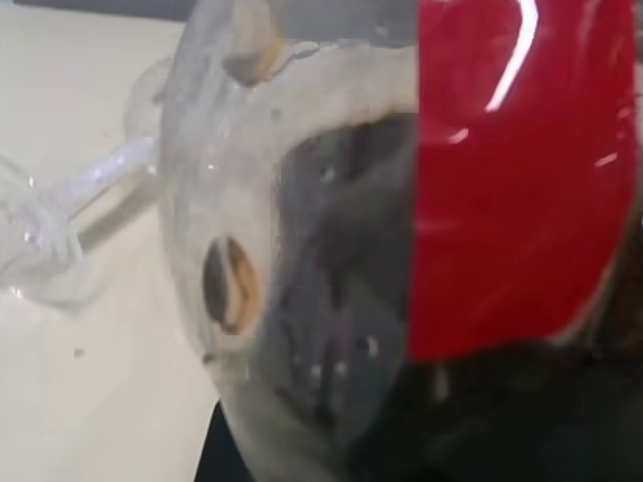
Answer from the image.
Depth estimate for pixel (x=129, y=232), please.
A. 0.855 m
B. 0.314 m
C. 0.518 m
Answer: B
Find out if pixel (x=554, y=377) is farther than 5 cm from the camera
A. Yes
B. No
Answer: A
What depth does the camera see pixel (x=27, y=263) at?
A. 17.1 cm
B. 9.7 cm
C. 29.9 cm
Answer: C
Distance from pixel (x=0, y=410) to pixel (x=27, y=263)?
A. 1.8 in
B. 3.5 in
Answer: B
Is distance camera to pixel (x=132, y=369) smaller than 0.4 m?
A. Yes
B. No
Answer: A
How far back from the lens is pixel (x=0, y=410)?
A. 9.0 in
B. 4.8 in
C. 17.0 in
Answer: A
